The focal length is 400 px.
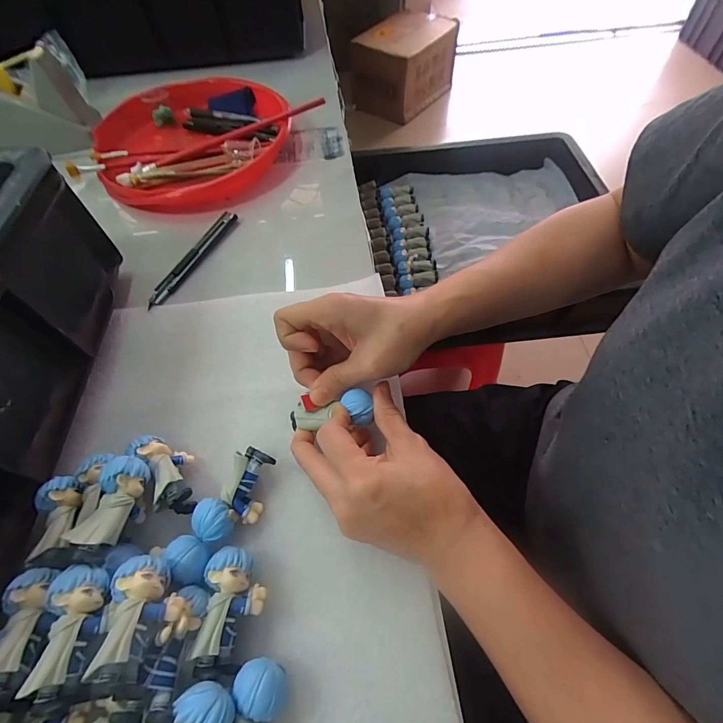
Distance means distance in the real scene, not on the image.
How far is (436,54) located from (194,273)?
2226 millimetres

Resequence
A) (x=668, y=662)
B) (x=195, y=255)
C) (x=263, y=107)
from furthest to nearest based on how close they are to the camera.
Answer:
(x=263, y=107)
(x=195, y=255)
(x=668, y=662)

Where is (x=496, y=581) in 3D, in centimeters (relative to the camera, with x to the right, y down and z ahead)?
(7.2, 11.7, 21.1)

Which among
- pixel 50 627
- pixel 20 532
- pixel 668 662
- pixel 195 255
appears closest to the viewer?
pixel 668 662

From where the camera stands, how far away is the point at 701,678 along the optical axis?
0.540ft

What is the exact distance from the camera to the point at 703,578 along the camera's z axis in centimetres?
16.9

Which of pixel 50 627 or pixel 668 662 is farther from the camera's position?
pixel 50 627

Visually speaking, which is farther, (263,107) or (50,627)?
(263,107)

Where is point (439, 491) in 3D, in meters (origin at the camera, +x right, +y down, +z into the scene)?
(0.044, 0.073, 0.223)

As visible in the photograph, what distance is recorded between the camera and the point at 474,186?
0.81 meters

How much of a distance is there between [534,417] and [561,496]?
0.607 feet

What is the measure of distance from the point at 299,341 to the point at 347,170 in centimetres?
31.5

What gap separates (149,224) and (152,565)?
0.38 metres

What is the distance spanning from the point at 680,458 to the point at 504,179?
793 millimetres

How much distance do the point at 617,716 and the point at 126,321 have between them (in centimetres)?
43.4

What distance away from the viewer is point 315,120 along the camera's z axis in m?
0.54

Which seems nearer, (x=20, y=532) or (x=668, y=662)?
(x=668, y=662)

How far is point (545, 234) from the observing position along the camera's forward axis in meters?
0.30

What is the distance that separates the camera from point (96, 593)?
8.32 inches

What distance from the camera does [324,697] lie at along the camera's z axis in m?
0.22

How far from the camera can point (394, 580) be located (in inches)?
9.68

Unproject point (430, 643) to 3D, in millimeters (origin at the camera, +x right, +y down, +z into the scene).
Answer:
(40, 163, 229)

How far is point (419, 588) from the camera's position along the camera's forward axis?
0.799 feet
